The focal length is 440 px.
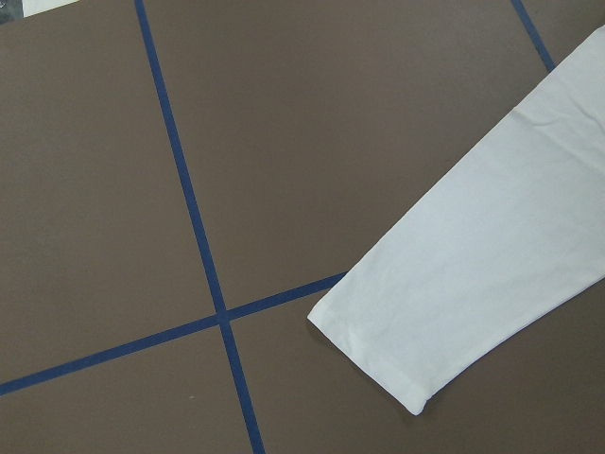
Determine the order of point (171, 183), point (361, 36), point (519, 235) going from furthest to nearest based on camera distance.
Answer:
point (361, 36)
point (171, 183)
point (519, 235)

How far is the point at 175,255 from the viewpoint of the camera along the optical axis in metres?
0.429

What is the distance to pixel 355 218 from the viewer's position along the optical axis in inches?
16.99

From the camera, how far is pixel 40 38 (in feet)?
1.619

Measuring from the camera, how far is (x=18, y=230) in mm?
441

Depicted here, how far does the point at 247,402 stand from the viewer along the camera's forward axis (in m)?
0.395

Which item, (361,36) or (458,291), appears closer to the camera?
(458,291)

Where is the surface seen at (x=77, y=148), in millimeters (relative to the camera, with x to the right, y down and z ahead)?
(-236, -84, 460)

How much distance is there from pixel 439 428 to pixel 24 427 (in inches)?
14.67

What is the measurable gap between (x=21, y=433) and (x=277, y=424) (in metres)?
0.233

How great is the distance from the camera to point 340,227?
43.0 centimetres

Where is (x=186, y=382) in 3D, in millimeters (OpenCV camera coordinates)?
(-106, 139, 401)

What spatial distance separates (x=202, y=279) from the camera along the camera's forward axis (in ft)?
1.388

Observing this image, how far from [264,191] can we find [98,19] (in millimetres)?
283

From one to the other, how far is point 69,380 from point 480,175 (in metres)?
0.438

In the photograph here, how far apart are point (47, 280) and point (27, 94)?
0.688 feet

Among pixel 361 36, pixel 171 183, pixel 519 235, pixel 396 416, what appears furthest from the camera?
pixel 361 36

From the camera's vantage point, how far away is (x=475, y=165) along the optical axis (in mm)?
438

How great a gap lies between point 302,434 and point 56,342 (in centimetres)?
24.5

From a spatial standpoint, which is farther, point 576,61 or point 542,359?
point 576,61

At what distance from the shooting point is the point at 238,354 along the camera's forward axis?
0.405m

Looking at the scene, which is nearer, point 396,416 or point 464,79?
point 396,416

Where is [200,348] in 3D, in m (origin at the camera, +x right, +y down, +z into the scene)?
(-0.095, 0.110, 0.408)
